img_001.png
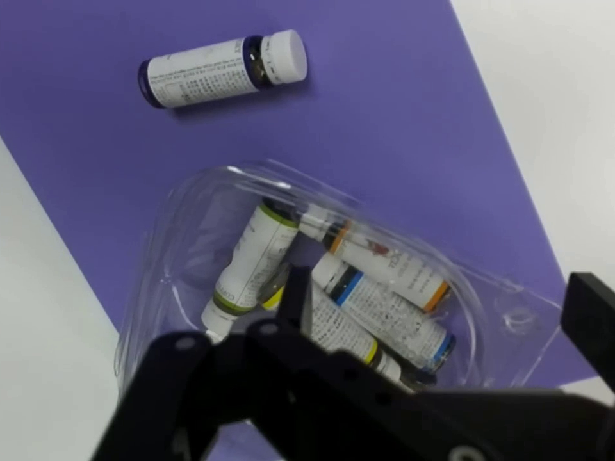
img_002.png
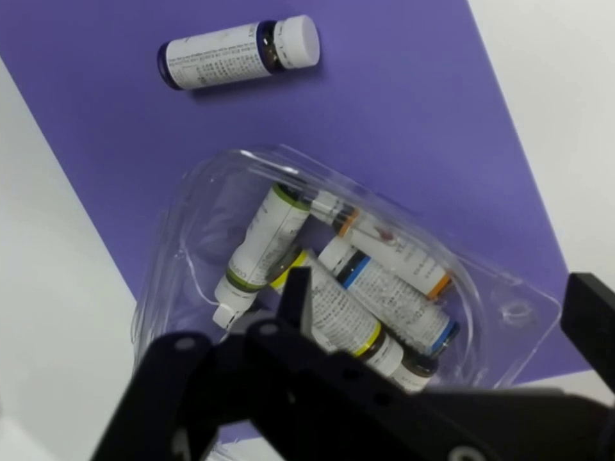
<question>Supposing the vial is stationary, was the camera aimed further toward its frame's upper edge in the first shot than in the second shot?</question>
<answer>Yes</answer>
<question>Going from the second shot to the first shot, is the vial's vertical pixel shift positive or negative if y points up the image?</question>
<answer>Negative</answer>
